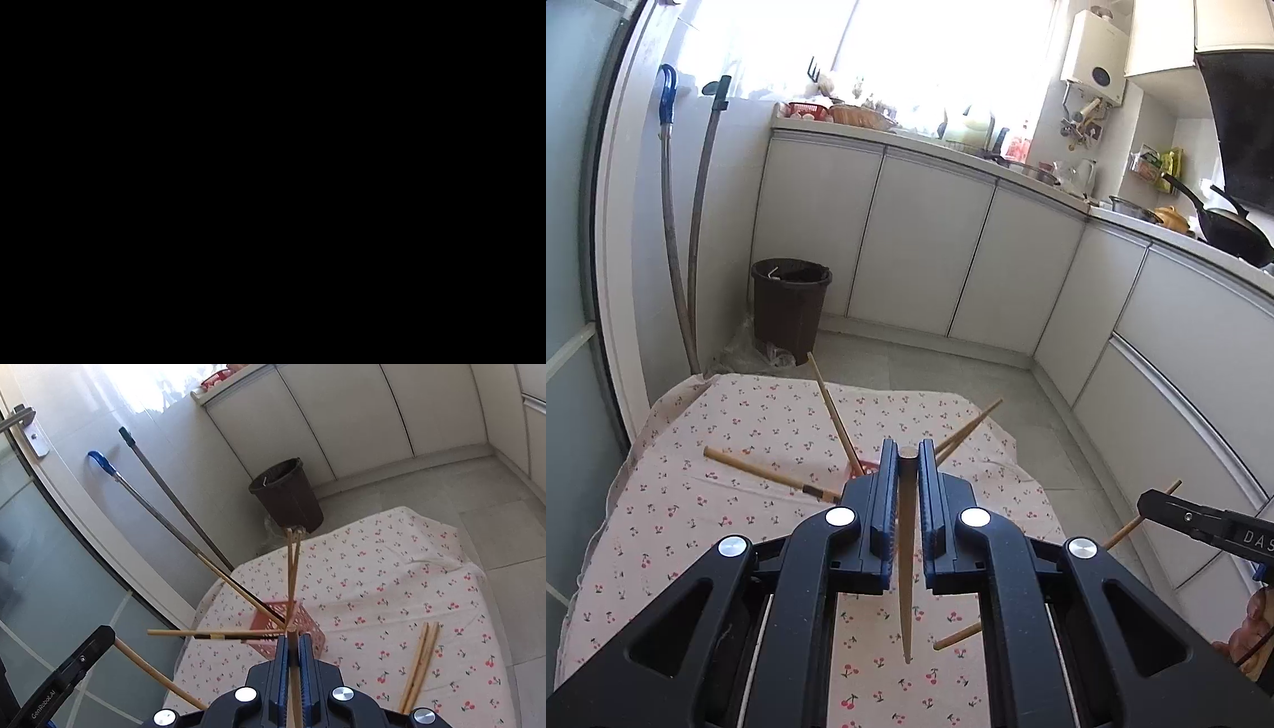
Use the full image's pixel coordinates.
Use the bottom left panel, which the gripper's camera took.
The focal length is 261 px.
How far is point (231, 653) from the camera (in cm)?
49.6
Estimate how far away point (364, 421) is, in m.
0.950
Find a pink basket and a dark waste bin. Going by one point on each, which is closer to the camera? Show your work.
Pink basket: at (260, 618), depth ~ 38.8 cm
Dark waste bin: at (286, 495), depth ~ 100.8 cm
Depths: 38.8 < 100.8
Closer: pink basket
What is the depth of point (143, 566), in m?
0.547
